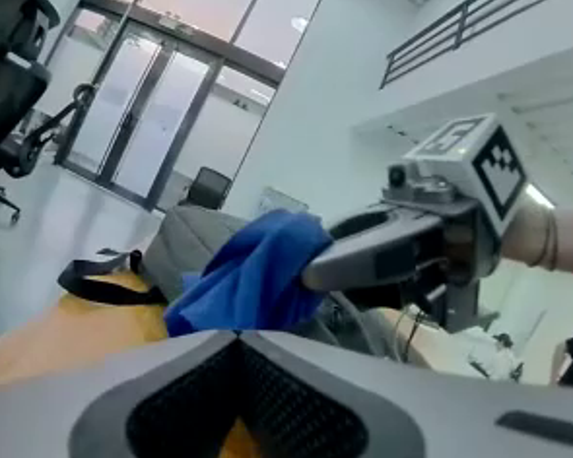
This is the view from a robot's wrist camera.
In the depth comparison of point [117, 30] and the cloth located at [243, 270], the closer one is the cloth located at [243, 270].
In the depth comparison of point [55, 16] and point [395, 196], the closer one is point [395, 196].
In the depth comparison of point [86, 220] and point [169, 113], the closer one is point [86, 220].
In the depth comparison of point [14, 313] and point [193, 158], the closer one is point [14, 313].
